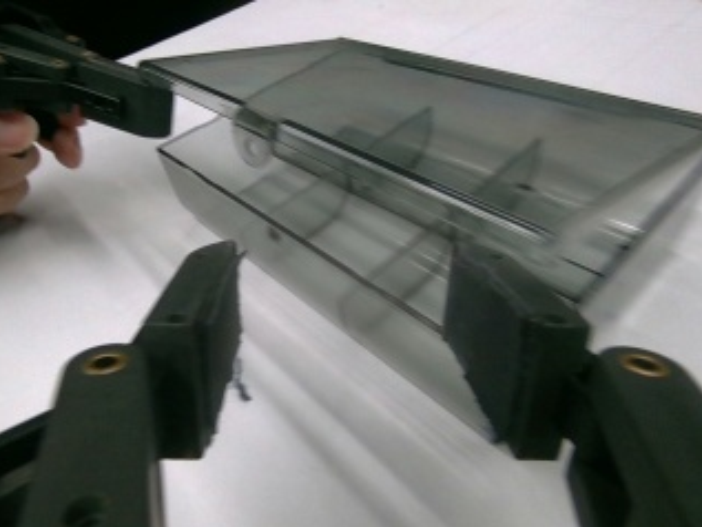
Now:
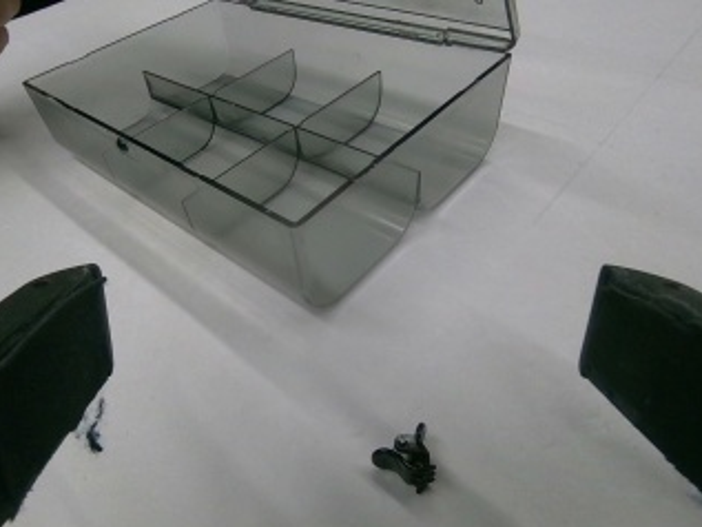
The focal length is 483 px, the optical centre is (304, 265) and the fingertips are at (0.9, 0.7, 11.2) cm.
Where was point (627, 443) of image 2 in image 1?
out of view
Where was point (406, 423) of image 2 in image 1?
out of view
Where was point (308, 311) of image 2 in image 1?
[484, 438]
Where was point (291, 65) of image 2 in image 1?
[427, 122]
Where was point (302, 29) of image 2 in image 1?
[446, 88]
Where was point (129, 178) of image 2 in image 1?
[265, 255]
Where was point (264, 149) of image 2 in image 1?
[424, 236]
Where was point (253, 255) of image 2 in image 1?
[411, 361]
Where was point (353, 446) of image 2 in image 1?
out of view
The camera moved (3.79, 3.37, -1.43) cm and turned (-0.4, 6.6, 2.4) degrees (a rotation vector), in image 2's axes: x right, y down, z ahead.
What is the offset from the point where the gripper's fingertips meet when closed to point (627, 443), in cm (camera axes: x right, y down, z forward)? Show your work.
Match in image 1: out of view, so can't triangulate
Estimated depth ≈ 12.2 cm
Right of the camera ≈ 8.3 cm
Down from the camera ≈ 4.6 cm
From the fingertips = (right, down, depth) - fingertips = (8.3, 4.6, 12.2) - (0.9, 0.7, 11.2) = (7.4, 3.9, 1.0) cm
If I closed now, would that point be between the fingertips? no
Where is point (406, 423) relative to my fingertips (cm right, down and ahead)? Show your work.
Match in image 1: out of view, so can't triangulate
Estimated depth ≈ 13.3 cm
Right of the camera = (x - centre x) * depth / focal length = (406 - 304) * 13.3 / 483 = 2.8 cm
Down from the camera = (y - centre y) * depth / focal length = (423 - 265) * 13.3 / 483 = 4.4 cm
From the fingertips = (right, down, depth) - fingertips = (2.8, 4.4, 13.3) - (0.9, 0.7, 11.2) = (1.9, 3.7, 2.1) cm
If I closed now, would that point be between the fingertips? no
